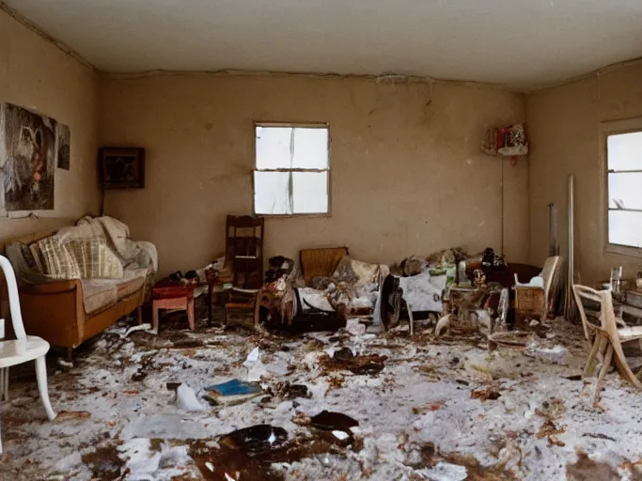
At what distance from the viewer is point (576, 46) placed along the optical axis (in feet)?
17.1

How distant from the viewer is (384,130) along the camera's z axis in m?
6.79

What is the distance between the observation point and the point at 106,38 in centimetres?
502

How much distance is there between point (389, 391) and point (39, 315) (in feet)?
8.74

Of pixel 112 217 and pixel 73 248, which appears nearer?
pixel 73 248

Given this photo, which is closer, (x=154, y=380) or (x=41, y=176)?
(x=154, y=380)

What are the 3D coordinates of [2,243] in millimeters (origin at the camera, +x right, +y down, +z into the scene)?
(-2642, 27, 4280)

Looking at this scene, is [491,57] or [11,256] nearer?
[11,256]

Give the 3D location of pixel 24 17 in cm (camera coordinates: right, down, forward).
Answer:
(-254, -192, 444)

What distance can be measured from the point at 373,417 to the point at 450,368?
1.18m

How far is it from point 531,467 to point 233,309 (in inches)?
160

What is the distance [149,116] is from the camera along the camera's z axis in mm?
6347

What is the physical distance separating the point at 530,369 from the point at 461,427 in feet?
4.31

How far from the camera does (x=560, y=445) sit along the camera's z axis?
9.45 ft

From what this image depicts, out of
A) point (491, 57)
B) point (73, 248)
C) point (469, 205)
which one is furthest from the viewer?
point (469, 205)

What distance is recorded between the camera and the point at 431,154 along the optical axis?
695 centimetres

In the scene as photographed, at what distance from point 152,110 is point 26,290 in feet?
10.3

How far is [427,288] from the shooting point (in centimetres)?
540

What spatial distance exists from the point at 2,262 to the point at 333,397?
89.0 inches

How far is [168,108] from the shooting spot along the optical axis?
6355 millimetres

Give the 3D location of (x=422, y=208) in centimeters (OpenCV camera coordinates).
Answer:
(135, -43, 696)

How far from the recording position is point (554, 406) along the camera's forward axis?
3.41 m

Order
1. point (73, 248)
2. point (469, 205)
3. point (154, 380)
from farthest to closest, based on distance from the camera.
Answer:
point (469, 205) → point (73, 248) → point (154, 380)
